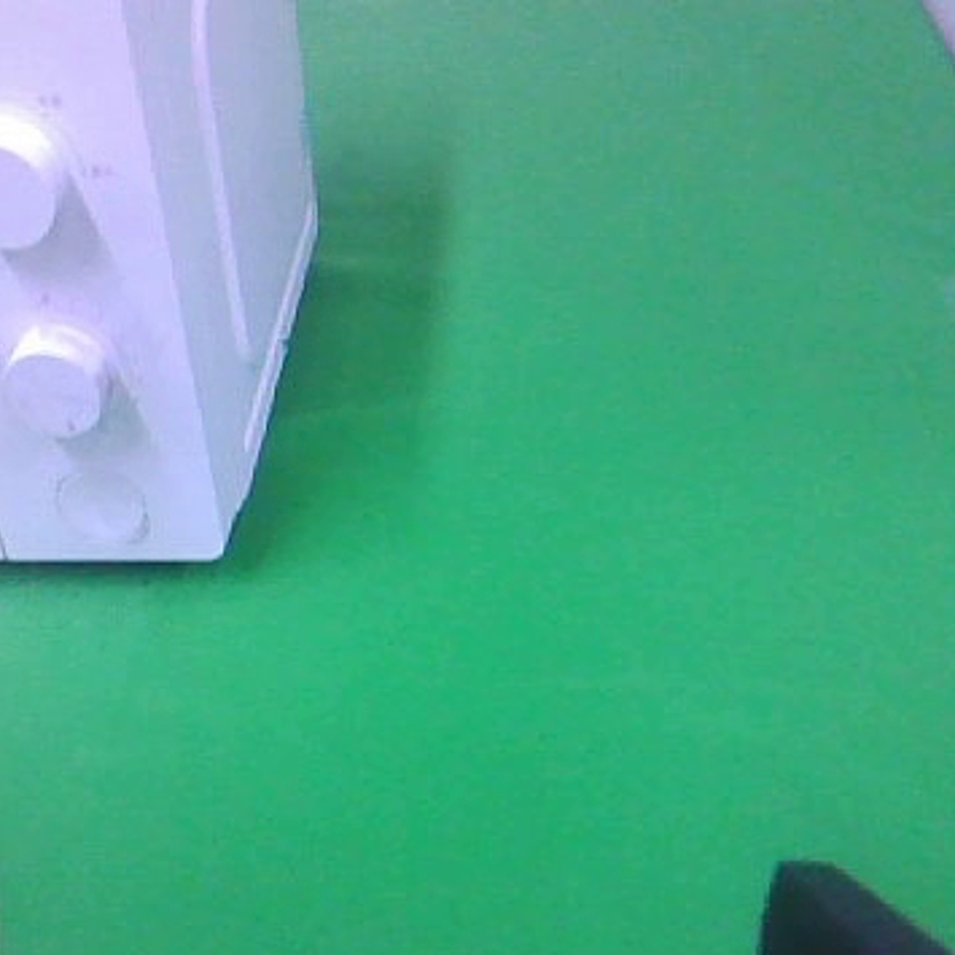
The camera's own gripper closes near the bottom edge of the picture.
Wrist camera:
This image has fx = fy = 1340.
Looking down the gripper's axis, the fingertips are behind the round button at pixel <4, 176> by 13.3 inches.
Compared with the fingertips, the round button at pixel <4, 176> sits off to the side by 4.4 inches left.
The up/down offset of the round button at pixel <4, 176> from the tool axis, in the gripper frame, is 1.8 inches up.
